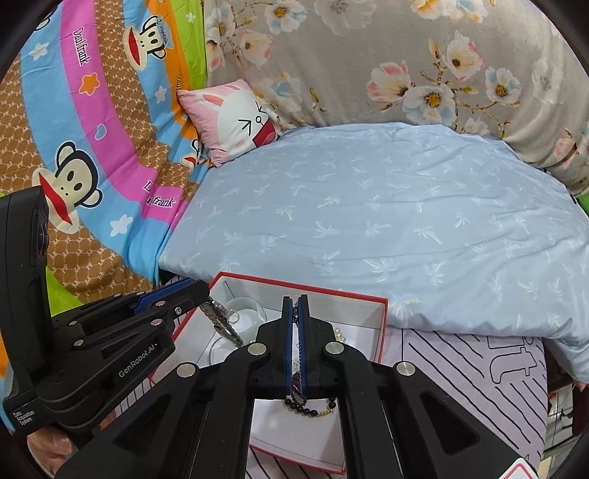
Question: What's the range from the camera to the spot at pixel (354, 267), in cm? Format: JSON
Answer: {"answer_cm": 31.0}

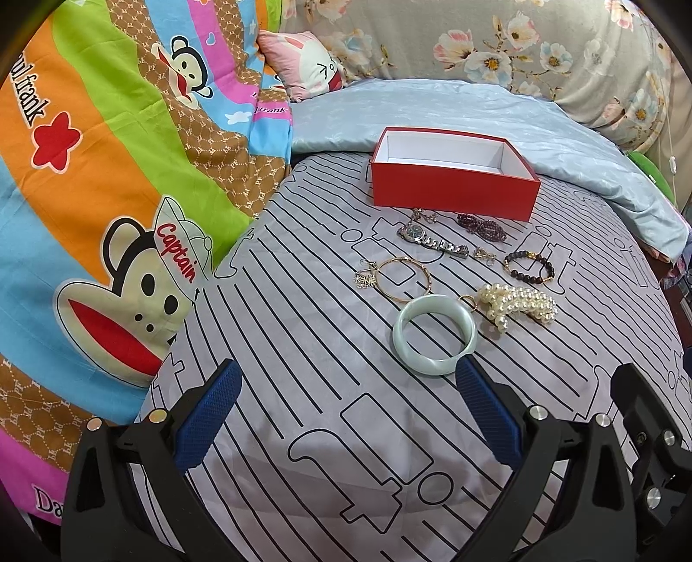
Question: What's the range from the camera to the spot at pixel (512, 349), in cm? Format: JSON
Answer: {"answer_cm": 19.8}

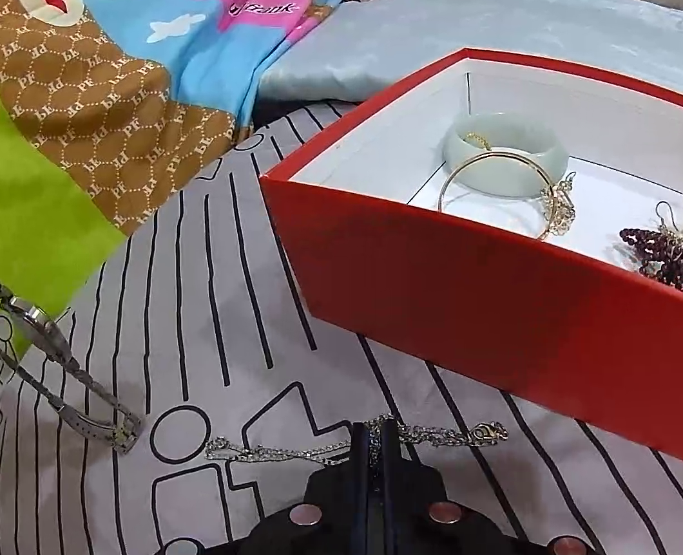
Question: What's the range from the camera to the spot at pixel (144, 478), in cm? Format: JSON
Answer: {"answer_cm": 12.4}

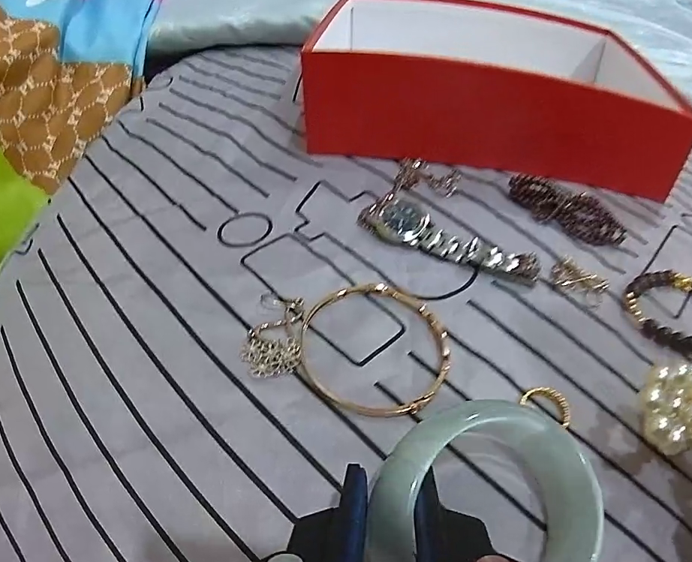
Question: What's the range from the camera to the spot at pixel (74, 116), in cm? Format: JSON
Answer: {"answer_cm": 35.5}

